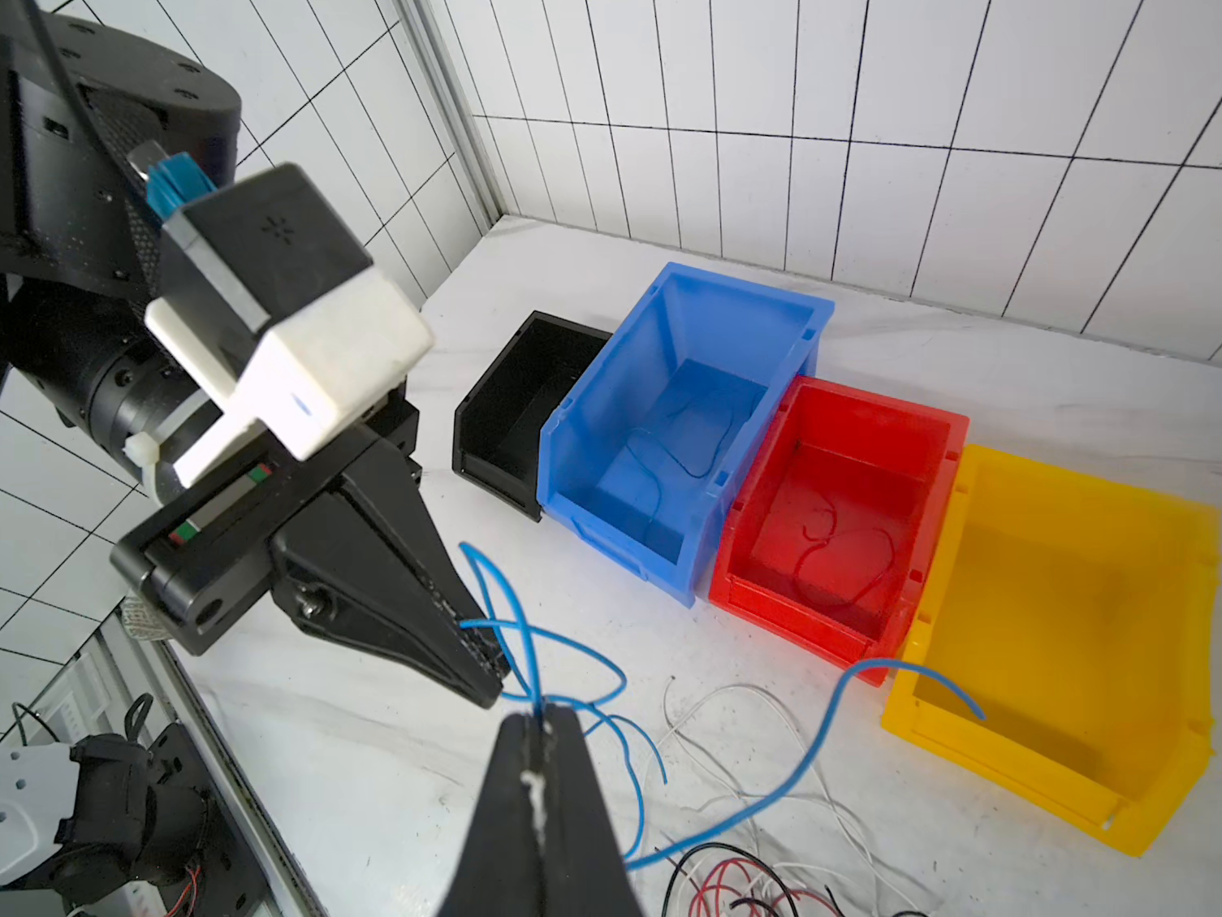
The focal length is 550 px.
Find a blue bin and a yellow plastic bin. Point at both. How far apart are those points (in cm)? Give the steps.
Blue bin: at (649, 438), depth ≈ 54.8 cm
Yellow plastic bin: at (1066, 603), depth ≈ 37.1 cm
Gap across the image ≈ 26.9 cm
Depth gap = 54.8 - 37.1 = 17.7 cm
Distance = √(gap across the image² + depth gap²) = √(26.9² + 17.7²) = 32.2 cm
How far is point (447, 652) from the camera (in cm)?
15.4
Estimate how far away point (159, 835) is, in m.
0.433
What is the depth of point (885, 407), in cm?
40.6
